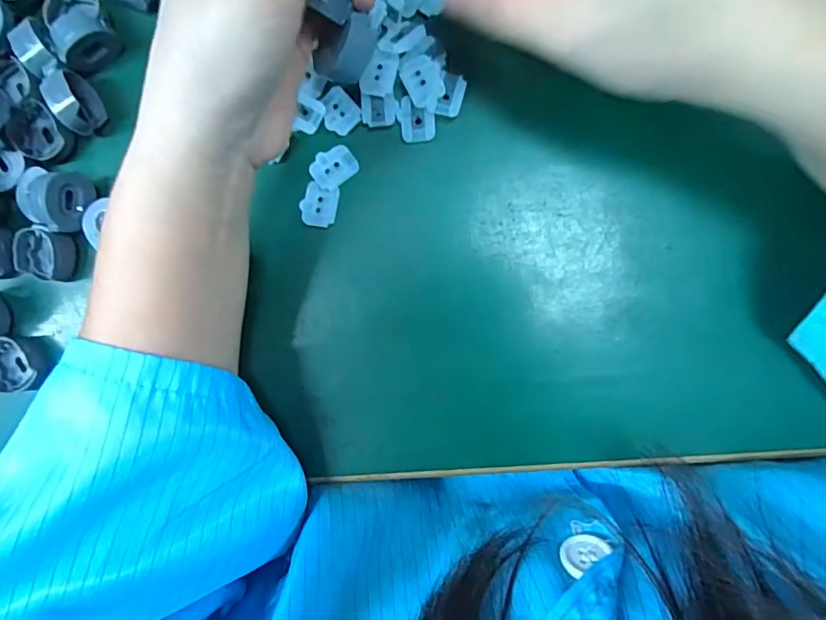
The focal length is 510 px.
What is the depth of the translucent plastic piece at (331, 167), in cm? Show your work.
Endpoints: (314, 181), (351, 152)
Real size ≈ 2.3 cm
Size in pixels = √((351 - 314)² + (181 - 152)²) = 47 px
Depth = focal length · real size / size in pixels = 510 · 2.3 / 47 = 25.0 cm
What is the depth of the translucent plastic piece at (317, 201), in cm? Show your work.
Endpoints: (315, 181), (315, 227)
Real size ≈ 2.2 cm
Size in pixels = 227 - 181 = 46 px
Depth = focal length · real size / size in pixels = 510 · 2.2 / 46 = 24.4 cm
